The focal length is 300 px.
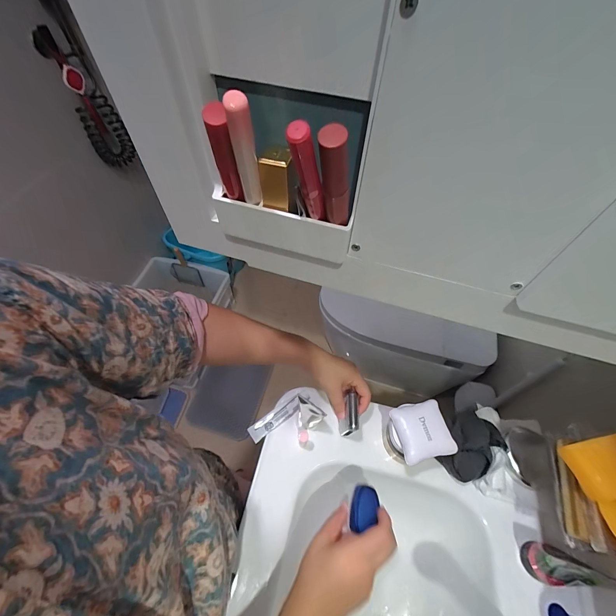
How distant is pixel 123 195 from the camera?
126.1 cm

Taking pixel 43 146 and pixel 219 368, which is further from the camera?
pixel 219 368

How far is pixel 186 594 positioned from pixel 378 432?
353 millimetres

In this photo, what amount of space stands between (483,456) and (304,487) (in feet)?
0.970

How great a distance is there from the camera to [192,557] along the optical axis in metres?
0.291

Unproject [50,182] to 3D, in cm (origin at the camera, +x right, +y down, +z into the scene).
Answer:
(-97.9, -47.7, 115.4)

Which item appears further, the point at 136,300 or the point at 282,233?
the point at 136,300

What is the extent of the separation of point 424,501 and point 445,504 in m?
0.037

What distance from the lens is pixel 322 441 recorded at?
53.7 centimetres

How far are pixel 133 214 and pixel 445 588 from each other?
157.4 centimetres

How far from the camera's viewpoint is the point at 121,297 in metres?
0.276

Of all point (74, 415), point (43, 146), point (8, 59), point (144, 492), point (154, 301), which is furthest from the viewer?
point (43, 146)

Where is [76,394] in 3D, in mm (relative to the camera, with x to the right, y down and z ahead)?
(-155, 58, 203)

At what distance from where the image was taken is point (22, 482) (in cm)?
16.0

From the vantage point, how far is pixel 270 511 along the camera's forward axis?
47.6 centimetres

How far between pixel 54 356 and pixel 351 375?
15.08 inches

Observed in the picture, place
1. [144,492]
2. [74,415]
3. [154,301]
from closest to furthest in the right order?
1. [74,415]
2. [144,492]
3. [154,301]

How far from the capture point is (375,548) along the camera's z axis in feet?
1.127

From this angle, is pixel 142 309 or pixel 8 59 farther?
pixel 8 59

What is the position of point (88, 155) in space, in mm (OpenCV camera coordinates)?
(-803, -558, 1107)

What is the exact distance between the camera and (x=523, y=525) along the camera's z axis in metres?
0.476

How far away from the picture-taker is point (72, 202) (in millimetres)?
1223

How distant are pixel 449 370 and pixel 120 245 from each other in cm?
152.4
